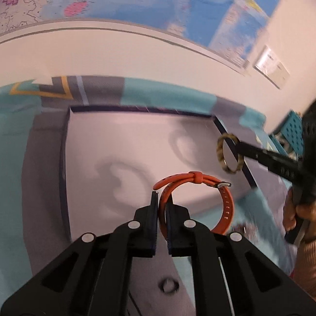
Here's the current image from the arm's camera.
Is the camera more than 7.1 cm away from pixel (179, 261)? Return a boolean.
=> true
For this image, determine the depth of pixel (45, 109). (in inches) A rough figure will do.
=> approximately 8 in
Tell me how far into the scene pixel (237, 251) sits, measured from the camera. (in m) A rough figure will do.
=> approximately 0.05 m
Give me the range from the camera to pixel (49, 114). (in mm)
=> approximately 197 mm
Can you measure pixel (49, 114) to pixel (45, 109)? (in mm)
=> approximately 34 mm
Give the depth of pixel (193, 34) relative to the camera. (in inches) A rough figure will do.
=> approximately 9 in
